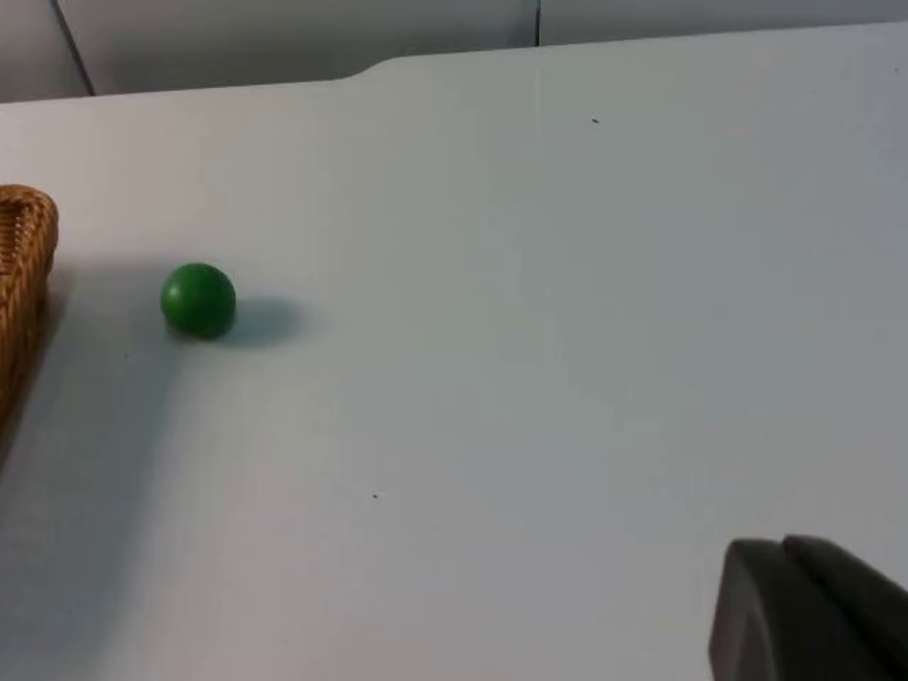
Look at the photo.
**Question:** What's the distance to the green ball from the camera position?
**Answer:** Maybe 50.3 cm.

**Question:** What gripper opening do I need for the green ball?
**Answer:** roughly 4.1 cm

